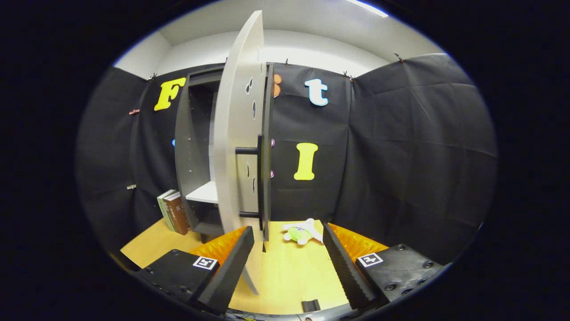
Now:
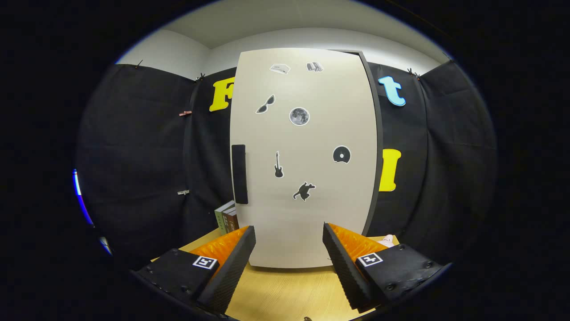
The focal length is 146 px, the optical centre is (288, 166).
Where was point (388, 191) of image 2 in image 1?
[307, 179]
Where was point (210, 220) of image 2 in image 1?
[157, 211]
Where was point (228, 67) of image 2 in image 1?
[179, 68]
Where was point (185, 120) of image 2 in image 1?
[133, 118]
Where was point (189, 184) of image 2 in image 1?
[136, 179]
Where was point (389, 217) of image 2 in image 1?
[314, 204]
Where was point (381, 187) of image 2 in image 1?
[297, 176]
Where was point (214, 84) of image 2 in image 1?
[162, 84]
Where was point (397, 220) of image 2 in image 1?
[323, 206]
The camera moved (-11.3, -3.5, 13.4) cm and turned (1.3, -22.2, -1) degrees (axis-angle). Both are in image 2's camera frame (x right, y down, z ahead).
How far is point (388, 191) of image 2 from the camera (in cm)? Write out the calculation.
Match in image 1: (307, 179)
Lens distortion: too large to triangulate
Depth by eye: about 67.4 cm
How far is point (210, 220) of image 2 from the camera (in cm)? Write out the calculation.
Match in image 1: (157, 211)
Lens distortion: too large to triangulate
Depth by eye: about 95.3 cm
